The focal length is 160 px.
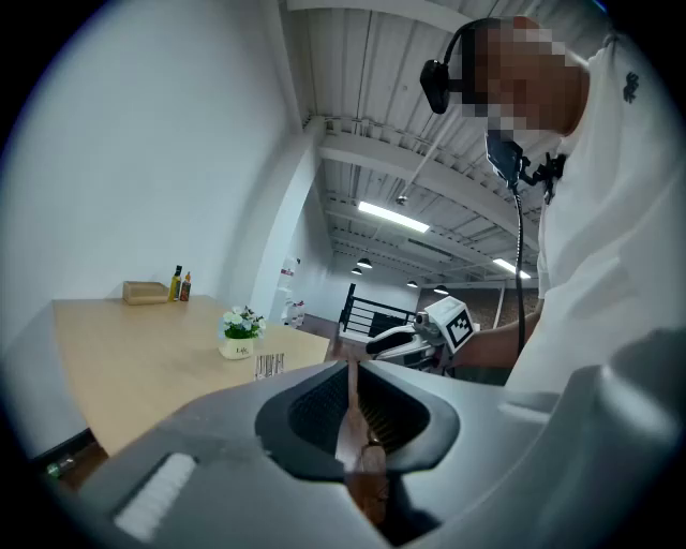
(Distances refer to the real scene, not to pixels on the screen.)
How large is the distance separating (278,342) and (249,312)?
10.88 inches

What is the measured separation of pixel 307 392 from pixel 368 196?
3.419 m

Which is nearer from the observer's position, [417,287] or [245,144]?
[245,144]

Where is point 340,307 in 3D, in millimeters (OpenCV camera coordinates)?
(-166, 849, 4440)

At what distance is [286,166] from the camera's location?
55.17 inches

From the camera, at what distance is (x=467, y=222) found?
2681 mm

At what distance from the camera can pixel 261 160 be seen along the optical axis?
1.162 meters

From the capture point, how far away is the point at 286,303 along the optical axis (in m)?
2.258

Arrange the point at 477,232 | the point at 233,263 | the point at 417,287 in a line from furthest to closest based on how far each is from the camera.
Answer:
the point at 417,287
the point at 477,232
the point at 233,263

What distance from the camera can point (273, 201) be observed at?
1.385m

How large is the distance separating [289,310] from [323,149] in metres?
2.587

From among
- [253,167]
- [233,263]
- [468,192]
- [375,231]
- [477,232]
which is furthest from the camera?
[375,231]

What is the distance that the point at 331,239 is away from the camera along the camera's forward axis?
4521mm

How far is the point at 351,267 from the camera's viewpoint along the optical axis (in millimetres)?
4494

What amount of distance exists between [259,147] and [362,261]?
352.8 centimetres

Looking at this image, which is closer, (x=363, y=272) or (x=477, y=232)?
(x=477, y=232)

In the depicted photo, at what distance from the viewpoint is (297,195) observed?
1.632m

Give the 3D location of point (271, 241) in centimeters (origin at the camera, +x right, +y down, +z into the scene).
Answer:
(-70.9, -33.2, 144.4)

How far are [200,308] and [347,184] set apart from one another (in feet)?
9.620

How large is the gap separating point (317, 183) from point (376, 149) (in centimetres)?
125.1

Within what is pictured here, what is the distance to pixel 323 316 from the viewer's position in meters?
4.400

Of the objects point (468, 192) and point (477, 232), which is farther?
point (477, 232)

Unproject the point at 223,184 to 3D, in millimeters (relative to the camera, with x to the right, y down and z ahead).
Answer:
(-881, -660, 909)
